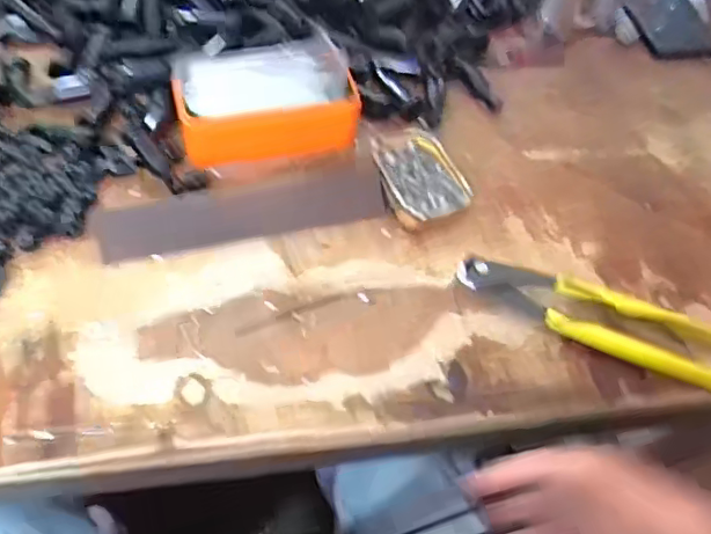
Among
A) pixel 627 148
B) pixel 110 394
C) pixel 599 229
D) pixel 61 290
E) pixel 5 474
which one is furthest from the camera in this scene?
pixel 627 148

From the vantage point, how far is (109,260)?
483 mm

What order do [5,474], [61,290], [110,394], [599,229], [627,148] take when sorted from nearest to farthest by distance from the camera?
[5,474] → [110,394] → [61,290] → [599,229] → [627,148]

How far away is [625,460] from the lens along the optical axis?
244mm

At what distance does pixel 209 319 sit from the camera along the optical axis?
460mm

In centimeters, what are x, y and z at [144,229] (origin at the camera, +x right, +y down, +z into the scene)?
(-16.5, -2.8, 51.1)

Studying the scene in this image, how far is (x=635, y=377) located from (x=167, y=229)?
1.187 ft

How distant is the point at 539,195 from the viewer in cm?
57.2

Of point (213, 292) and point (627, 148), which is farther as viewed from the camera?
point (627, 148)

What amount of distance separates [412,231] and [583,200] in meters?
0.155

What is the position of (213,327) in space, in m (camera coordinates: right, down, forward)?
(-0.100, 0.043, 0.456)

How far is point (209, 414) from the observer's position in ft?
1.358

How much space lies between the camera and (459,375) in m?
0.454

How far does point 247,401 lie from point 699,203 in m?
0.419

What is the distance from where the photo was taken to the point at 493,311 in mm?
488

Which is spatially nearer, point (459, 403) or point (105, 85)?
point (459, 403)

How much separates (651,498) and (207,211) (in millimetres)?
393

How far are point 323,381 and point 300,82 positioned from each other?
0.253m

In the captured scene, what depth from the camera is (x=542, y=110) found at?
65.0 cm

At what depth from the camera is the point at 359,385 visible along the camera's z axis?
44.2 cm

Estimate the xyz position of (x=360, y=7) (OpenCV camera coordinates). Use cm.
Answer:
(0.4, -24.6, 64.9)

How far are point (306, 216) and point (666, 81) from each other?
0.416m

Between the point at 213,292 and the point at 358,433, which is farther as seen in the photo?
the point at 213,292
